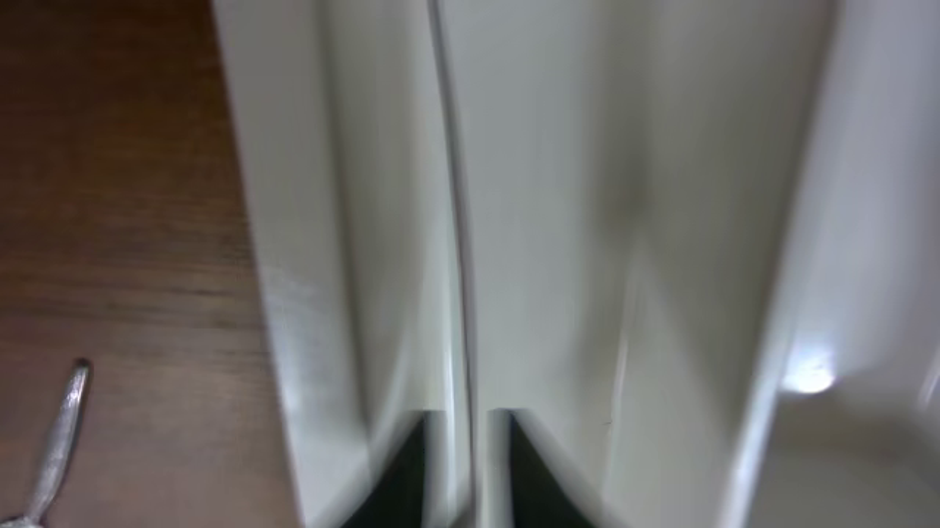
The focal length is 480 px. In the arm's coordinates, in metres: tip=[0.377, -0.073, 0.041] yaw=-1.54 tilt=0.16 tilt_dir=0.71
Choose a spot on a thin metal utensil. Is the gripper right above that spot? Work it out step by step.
Thin metal utensil: at (63, 434)
Where the gripper would land: (486, 322)
Offset right in the image ≈ -0.158 m
Offset up in the image ≈ -0.056 m
Image right, in the arm's axes = (cos(yaw), sin(yaw)) = (cos(-1.54), sin(-1.54)) = (0.031, -1.000)
Image up, in the arm's axes = (-sin(yaw), cos(yaw)) = (1.000, 0.031)
Move = offset right × image right + offset up × image up = -0.158 × (0.031, -1.000) + (-0.056) × (1.000, 0.031) = (-0.061, 0.156) m
Target = tip + move = (0.377, -0.073) + (-0.061, 0.156) = (0.316, 0.083) m
Distance to move = √((-0.061)² + 0.156²) = 0.168 m
Lined up (within 0.02 m)? 0.168 ≥ 0.02, so no
